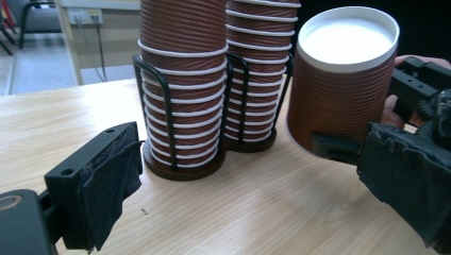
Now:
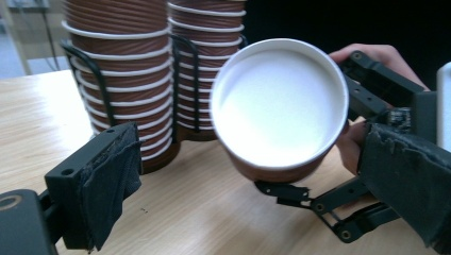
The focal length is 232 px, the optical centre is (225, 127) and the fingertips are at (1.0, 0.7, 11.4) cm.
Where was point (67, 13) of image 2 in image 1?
[143, 34]
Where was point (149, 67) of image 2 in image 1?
[207, 82]
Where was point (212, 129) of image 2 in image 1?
[254, 141]
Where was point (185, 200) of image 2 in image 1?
[231, 208]
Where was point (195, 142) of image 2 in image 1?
[238, 153]
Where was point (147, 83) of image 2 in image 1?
[204, 96]
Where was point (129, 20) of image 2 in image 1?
[195, 41]
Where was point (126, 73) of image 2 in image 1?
[187, 87]
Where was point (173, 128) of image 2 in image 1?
[220, 138]
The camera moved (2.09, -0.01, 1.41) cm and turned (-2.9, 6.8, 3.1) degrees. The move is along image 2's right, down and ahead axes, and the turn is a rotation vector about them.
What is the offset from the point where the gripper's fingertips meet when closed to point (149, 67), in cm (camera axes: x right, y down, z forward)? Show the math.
Same point in image 1: (207, 82)
Lens distortion: small
With the camera's turn undone = (207, 82) rotated by (2.9, -6.8, -3.1) degrees = (176, 71)
Disparity in x = 176 - 149 = 27 px
Pixels from centre = 176 - 225 = -49 px
Depth = (focal length × move right - pixels from centre × move ahead) / disparity = (232 × 2.09 - (-49) × 1.41) / 27 = (484.88 - (-69.09)) / 27 = 553.97 / 27 = 20.5 cm
Right of the camera = (x - centre x) × depth / focal length = (149 - 225) × 20.5 / 232 = -6.7 cm
Down from the camera = (y - centre y) × depth / focal length = (67 - 127) × 20.5 / 232 = -5.3 cm
From the fingertips = (right, down, depth) - fingertips = (-6.7, -5.3, 20.5) - (1.0, 0.7, 11.4) = (-7.7, -6.0, 9.1) cm
Would closing now pinch that exact spot? no
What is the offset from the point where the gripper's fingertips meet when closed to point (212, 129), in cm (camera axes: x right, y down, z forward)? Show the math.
Same point in image 1: (254, 141)
Lens distortion: small
With the camera's turn undone = (254, 141) rotated by (2.9, -6.8, -3.1) degrees = (227, 128)
Disparity in x = 227 - 212 = 15 px
Pixels from centre = 227 - 225 = 2 px
Depth = (focal length × move right - pixels from centre × move ahead) / disparity = (232 × 2.09 - 2 × 1.41) / 15 = (484.88 - 2.82) / 15 = 482.06 / 15 = 32.1 cm
Right of the camera = (x - centre x) × depth / focal length = (212 - 225) × 32.1 / 232 = -1.8 cm
Down from the camera = (y - centre y) × depth / focal length = (129 - 127) × 32.1 / 232 = 0.3 cm
From the fingertips = (right, down, depth) - fingertips = (-1.8, 0.3, 32.1) - (1.0, 0.7, 11.4) = (-2.8, -0.4, 20.7) cm
Would closing now pinch that exact spot? no
